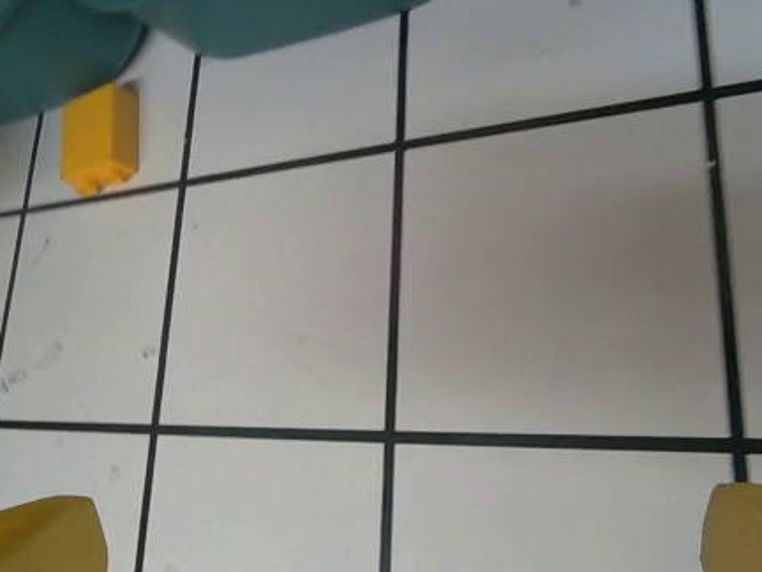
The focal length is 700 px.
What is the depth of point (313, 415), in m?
0.236
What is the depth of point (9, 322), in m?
0.318
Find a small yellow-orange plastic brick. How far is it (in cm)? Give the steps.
Position in the image: (103, 138)
Edge pixels: (100, 89), (100, 193)
Apparent size = 193 - 89 = 104 px
Actual size ≈ 4.5 cm
Depth = focal length · actual size / apparent size = 700 · 4.5 / 104 = 30.3 cm
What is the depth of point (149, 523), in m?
0.255
